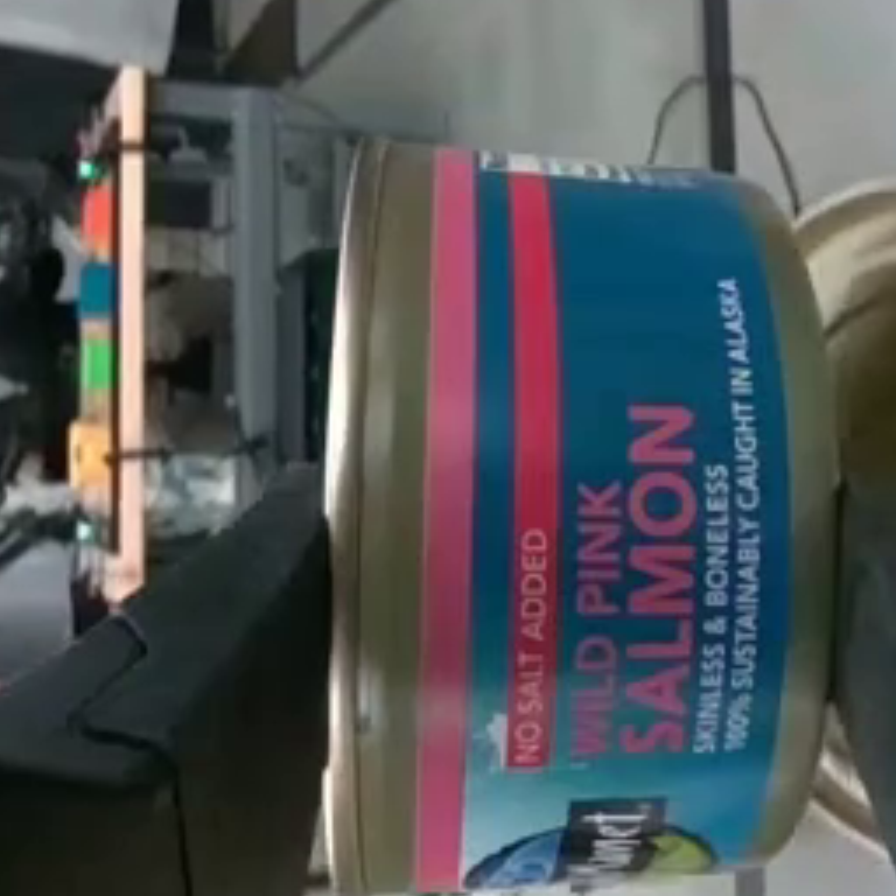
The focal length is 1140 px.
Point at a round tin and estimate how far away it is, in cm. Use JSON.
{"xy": [579, 428], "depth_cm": 9.2}
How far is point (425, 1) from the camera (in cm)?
317.8
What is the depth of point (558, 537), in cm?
9.1
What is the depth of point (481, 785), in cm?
9.6
